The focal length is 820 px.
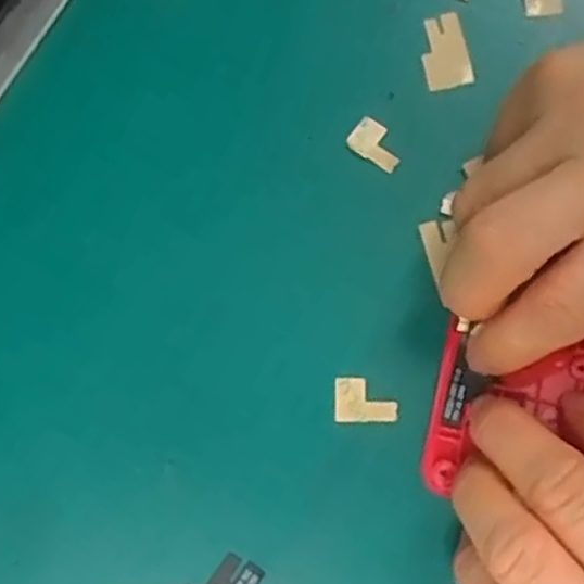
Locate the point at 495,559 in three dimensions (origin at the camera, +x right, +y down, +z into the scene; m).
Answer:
(0.047, 0.062, 0.192)

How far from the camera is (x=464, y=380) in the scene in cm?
24.2

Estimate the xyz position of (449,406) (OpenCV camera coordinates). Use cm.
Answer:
(4.6, 3.3, 24.1)

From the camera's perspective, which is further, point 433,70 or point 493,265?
point 433,70

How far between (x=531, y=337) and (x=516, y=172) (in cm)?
4.3

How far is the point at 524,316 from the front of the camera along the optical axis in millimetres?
211

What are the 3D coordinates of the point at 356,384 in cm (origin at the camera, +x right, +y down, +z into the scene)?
(1.9, 2.8, 24.5)

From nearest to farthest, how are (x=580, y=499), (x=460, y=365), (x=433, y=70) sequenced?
(x=580, y=499) < (x=460, y=365) < (x=433, y=70)

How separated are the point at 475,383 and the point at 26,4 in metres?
0.197

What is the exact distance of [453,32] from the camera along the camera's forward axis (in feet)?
0.905

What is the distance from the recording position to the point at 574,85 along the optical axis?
207mm

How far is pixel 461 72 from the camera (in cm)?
27.1

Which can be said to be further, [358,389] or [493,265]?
[358,389]

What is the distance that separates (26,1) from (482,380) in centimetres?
19.9

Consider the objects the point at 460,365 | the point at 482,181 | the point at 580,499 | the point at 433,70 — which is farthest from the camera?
the point at 433,70

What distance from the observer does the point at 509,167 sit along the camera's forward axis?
0.691ft

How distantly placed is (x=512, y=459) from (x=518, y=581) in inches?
1.17

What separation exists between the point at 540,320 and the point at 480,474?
0.140ft

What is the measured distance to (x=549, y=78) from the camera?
212 millimetres

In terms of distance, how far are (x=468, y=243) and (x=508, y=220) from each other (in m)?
0.011

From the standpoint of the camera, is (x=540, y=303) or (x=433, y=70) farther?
(x=433, y=70)

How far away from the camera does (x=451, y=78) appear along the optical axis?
0.271 metres

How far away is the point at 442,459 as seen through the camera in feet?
0.763
